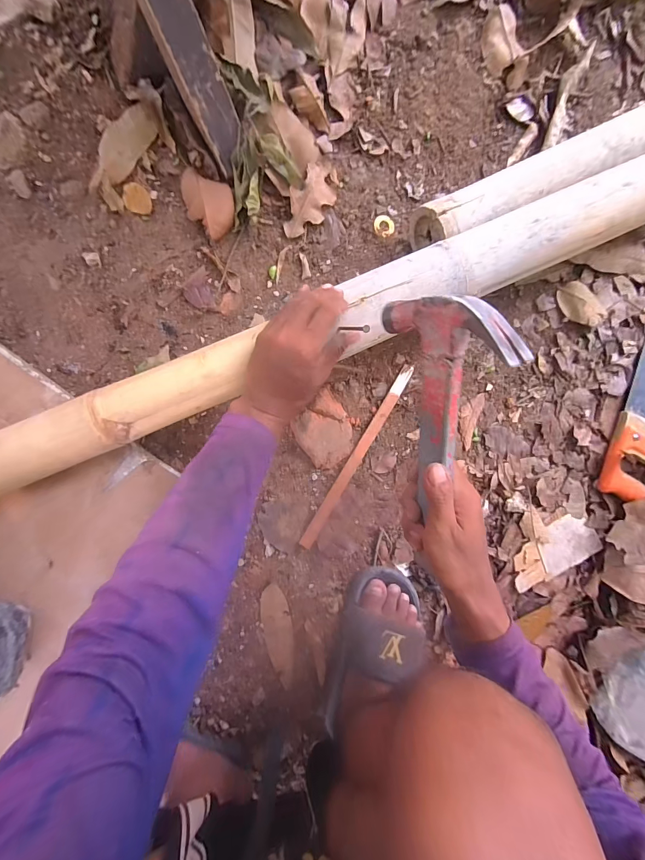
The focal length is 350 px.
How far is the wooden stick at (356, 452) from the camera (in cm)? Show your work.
Endpoints: (411, 365), (303, 549)
Real size ≈ 31.9 cm
Size in the image = √((411 - 303)² + (549 - 365)²) = 213 px
Distance = focal length · real size / size in the image = 350 · 31.9 / 213 = 52.4 cm
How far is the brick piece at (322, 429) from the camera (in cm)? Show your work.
Endpoints: (307, 410), (345, 459)
Real size ≈ 9.0 cm
Size in the image = √((345 - 307)² + (459 - 410)²) = 62 px
Distance = focal length · real size / size in the image = 350 · 9.0 / 62 = 50.8 cm
